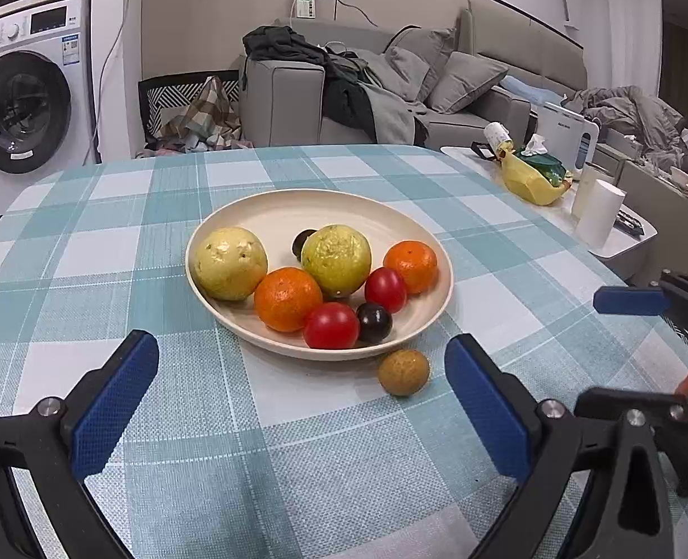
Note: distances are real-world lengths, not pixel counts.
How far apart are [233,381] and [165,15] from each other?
6.286ft

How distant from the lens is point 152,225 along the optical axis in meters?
0.34

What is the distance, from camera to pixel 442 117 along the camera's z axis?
1516 mm

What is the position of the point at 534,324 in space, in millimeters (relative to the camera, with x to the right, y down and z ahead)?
(182, 47, 293)

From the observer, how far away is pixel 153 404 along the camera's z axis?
0.18 meters

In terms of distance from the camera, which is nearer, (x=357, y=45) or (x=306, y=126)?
(x=306, y=126)

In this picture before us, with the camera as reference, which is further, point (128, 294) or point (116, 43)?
point (116, 43)

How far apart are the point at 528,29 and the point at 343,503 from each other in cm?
318.7

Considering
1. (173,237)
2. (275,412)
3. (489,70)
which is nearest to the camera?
(275,412)

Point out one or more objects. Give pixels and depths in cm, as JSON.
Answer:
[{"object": "cream plate", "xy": [288, 213], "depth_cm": 37.0}, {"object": "grey sofa", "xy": [423, 90], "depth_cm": 157.2}, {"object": "washing machine", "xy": [25, 107], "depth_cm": 80.7}, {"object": "teal-and-white checked tablecloth", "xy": [210, 448], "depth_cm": 17.4}]

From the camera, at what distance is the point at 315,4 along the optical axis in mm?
1494

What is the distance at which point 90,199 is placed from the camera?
0.36 metres

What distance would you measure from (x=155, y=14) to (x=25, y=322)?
183.7 cm

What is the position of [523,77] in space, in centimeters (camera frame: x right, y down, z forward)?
(152.0, -154.6, 216.7)

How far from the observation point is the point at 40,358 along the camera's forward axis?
179 mm

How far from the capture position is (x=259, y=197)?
1.159ft

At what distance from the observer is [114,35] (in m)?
0.85

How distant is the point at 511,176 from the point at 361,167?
51.8cm
